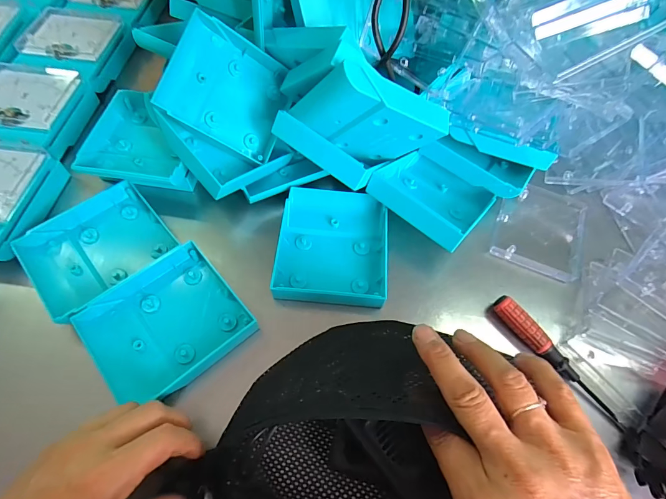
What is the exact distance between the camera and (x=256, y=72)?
1.246 ft

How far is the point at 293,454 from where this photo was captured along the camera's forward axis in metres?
0.280

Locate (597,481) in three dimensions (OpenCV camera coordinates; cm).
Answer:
(12.2, 10.8, 17.1)

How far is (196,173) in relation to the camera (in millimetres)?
352

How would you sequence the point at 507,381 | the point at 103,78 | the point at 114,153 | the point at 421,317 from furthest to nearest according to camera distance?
the point at 103,78 → the point at 114,153 → the point at 421,317 → the point at 507,381

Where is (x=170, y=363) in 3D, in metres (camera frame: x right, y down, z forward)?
(-0.133, 0.094, 0.301)

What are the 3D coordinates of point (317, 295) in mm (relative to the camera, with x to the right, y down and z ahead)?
(-14, 43, 343)

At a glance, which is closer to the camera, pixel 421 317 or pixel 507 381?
pixel 507 381

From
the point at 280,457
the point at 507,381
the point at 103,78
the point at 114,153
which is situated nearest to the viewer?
the point at 507,381

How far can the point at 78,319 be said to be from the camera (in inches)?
11.86

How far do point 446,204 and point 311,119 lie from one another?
0.165 metres

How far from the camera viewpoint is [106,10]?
0.478 meters

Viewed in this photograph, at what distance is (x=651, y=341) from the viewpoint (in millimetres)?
308

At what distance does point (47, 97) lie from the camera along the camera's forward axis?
1.304ft

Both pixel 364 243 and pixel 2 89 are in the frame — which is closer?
pixel 364 243

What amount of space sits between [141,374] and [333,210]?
0.224 meters

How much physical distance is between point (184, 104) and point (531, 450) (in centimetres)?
37.3

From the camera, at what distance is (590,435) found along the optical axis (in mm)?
182

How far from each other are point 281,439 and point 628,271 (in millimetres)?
340

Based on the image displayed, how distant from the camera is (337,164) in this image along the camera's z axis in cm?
33.9

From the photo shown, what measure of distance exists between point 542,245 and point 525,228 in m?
0.041

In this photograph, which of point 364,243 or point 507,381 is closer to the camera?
point 507,381

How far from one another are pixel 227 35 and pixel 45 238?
0.259 m
